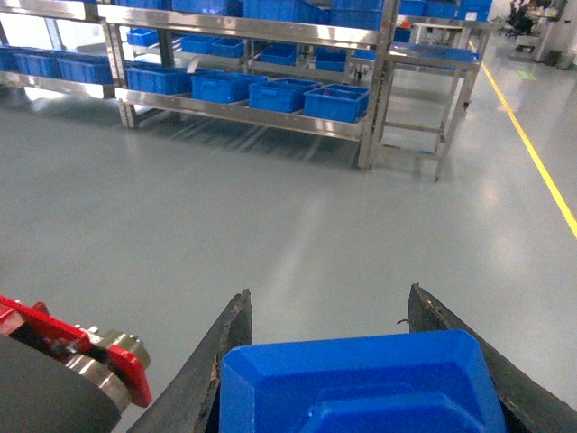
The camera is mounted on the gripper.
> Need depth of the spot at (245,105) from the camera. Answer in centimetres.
260.5 cm
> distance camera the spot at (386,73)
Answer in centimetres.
230.0 cm
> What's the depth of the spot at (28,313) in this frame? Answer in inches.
16.7 in
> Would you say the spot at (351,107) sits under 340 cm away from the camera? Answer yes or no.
yes
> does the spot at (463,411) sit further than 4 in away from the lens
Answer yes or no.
no
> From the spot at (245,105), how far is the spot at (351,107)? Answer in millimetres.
771 mm
